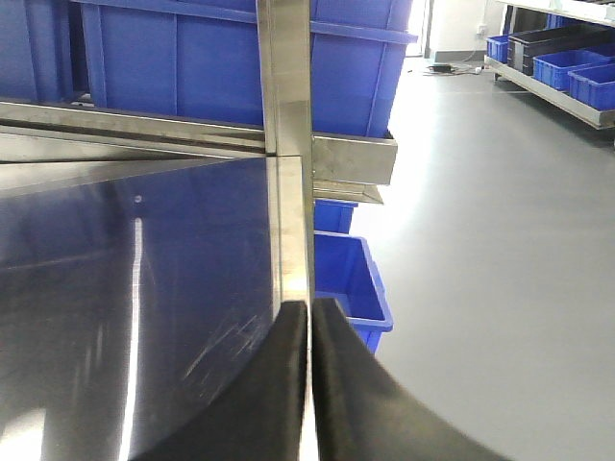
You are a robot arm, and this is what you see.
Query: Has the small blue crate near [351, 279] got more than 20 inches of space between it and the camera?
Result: yes
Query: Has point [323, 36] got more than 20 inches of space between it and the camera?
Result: yes
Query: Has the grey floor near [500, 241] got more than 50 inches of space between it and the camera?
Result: yes
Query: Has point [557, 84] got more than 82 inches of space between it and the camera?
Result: yes
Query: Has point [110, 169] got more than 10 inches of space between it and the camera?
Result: yes
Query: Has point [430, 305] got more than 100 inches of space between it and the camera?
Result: no
